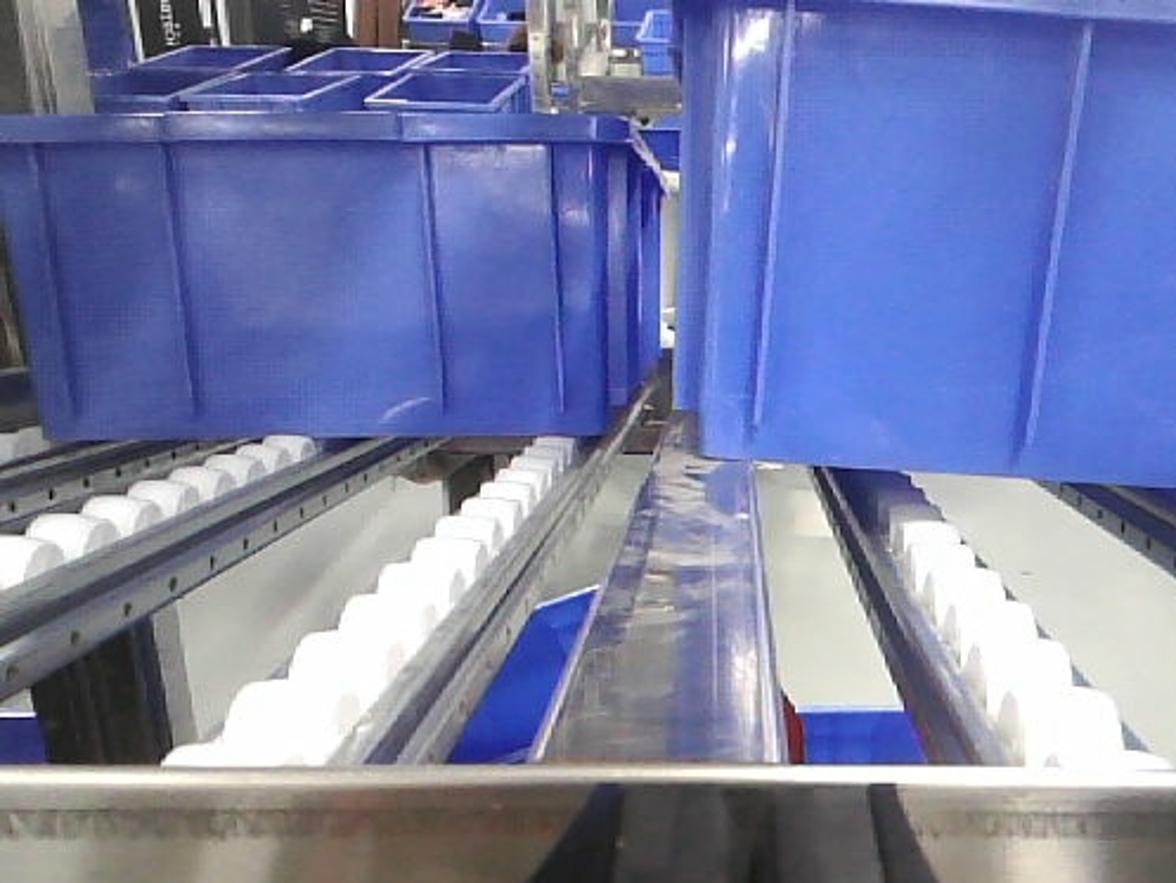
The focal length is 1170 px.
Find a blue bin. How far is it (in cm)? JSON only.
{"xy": [391, 273], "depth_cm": 62.6}
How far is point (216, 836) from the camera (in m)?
0.155
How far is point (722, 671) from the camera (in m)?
0.292
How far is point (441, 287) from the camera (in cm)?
63.1
